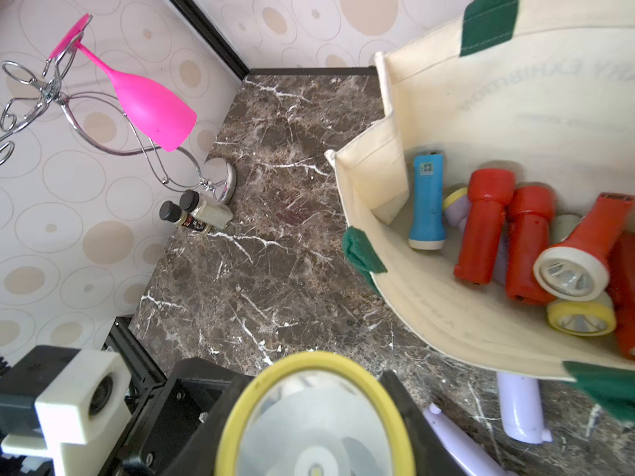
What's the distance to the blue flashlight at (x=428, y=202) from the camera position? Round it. Its depth is about 0.35 m.
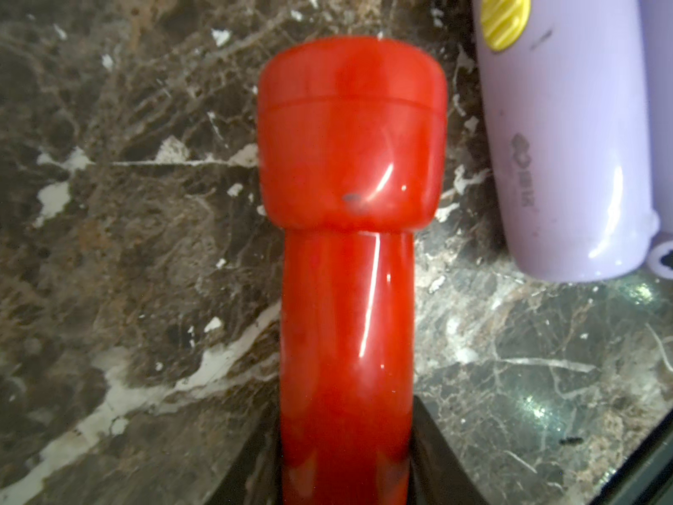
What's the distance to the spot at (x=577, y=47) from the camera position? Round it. Its depth is about 0.07 m.
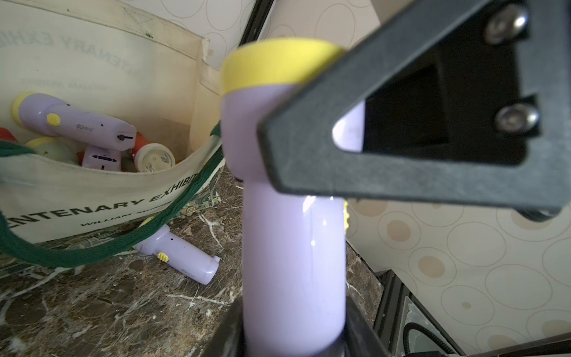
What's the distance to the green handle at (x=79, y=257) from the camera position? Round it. Its depth is about 0.20 m.
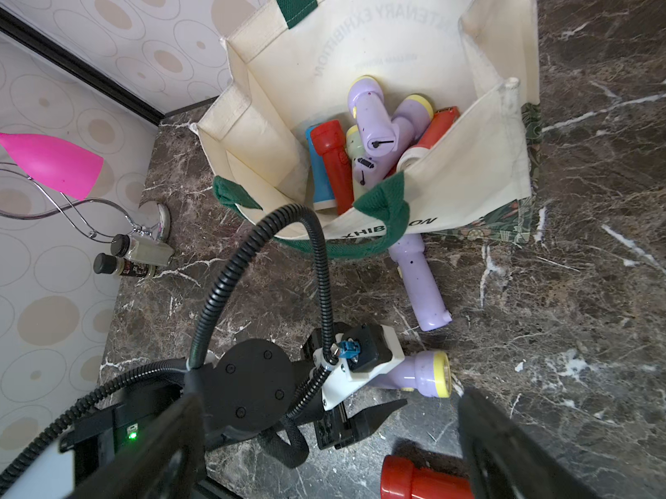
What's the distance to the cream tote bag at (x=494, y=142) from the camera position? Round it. Its depth is about 0.18 m.
